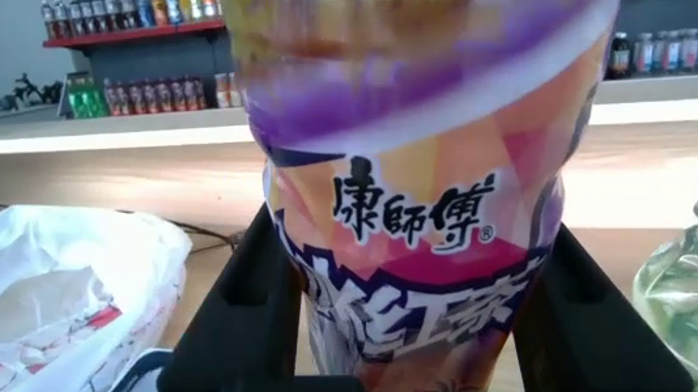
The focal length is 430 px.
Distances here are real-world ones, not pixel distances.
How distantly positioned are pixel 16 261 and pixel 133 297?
0.528ft

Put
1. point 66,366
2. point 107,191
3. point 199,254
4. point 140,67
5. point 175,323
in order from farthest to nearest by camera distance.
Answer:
point 140,67 → point 107,191 → point 199,254 → point 175,323 → point 66,366

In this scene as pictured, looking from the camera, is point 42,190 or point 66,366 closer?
point 66,366

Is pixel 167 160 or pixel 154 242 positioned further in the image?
pixel 167 160

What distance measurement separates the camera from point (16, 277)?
1.691 feet

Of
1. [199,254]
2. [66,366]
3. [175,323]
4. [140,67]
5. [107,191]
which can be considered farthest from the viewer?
[140,67]

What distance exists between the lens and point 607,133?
452mm

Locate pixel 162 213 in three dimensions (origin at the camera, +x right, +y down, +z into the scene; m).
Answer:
(-0.295, 0.029, 0.697)

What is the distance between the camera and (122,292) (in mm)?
485

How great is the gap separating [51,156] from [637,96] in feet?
2.672

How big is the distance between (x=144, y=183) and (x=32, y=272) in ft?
0.673

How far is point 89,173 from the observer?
71.0 cm

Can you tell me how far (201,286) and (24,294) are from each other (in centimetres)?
20.9

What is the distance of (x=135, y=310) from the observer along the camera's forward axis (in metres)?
0.390

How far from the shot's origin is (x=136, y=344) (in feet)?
1.221

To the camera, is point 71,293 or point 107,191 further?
point 107,191

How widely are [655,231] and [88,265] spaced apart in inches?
26.02

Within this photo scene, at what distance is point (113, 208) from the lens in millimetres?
724

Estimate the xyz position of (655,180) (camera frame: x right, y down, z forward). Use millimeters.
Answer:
(342, -17, 459)

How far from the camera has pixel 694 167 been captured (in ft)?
1.455

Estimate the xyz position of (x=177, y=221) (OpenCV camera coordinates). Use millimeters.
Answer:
(-271, 41, 693)

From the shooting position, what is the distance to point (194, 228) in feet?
2.168

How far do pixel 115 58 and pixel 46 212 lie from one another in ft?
5.669
